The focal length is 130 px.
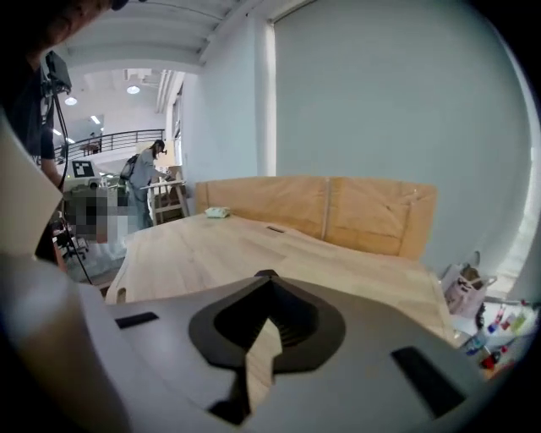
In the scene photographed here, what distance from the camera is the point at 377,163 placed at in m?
0.452

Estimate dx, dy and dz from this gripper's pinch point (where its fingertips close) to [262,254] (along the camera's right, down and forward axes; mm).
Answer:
(-25, 86, 328)

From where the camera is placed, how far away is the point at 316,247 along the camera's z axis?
46.1 cm

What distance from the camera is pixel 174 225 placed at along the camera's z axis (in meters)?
0.700

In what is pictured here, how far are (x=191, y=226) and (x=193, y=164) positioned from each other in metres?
1.232

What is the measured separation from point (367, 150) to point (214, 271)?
0.769 metres

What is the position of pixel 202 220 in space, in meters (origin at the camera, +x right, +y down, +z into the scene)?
(-0.460, 0.039, 0.788)

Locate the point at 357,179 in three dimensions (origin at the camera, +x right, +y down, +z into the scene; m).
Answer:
(0.310, -0.125, 0.400)

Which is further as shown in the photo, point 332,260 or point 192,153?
point 192,153

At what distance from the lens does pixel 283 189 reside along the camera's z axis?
2.002 ft

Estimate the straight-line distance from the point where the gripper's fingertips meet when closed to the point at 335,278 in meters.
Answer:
0.292

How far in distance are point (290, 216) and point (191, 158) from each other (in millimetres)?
1679

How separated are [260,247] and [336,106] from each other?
75.4 centimetres

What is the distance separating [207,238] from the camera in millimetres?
541

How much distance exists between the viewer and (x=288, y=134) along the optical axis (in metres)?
0.698

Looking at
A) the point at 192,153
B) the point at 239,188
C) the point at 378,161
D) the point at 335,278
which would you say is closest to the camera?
the point at 335,278

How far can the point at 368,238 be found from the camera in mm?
403

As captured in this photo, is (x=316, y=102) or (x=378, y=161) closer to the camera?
(x=378, y=161)

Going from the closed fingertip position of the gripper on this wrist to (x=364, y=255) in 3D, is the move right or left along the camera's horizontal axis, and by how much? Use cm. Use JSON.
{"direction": "right", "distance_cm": 33.2}

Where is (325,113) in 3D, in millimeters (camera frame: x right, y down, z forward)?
(275, -519, 528)

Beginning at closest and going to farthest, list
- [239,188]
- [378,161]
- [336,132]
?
[378,161]
[336,132]
[239,188]

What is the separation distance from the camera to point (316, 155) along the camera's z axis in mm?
625

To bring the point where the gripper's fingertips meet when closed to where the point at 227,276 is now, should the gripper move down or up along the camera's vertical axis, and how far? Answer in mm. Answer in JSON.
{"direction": "down", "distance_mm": 122}

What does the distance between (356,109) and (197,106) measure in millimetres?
1719

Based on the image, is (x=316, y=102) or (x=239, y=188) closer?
(x=316, y=102)

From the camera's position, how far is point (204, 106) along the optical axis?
1045 millimetres

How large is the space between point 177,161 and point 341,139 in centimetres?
333.8
